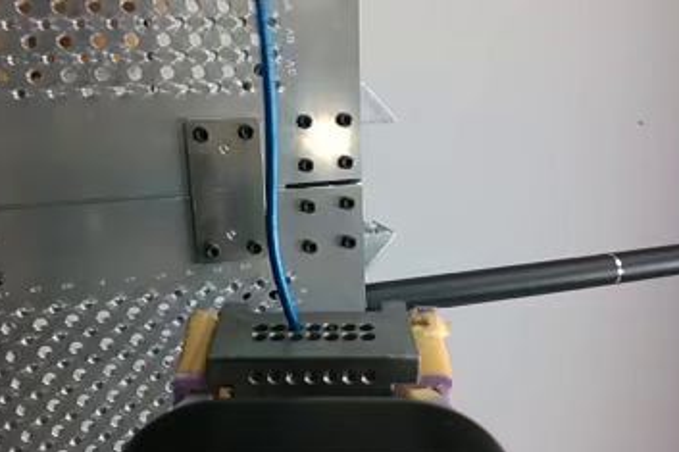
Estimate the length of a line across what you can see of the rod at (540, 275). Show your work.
Real size: about 3.0 cm
Endpoints: (539, 261), (543, 294)
Size in pixels = sqrt((543 - 539)^2 + (294 - 261)^2) = 33 px
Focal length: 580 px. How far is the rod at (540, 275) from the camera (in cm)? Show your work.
Distance from the camera = focal length * real size / size in pixels = 580 * 3.0 / 33 = 52.7 cm
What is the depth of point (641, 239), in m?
0.548
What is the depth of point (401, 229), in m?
0.471
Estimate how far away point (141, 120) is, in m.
0.382
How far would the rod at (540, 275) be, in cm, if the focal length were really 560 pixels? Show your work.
Distance from the camera = focal length * real size / size in pixels = 560 * 3.0 / 33 = 50.9 cm
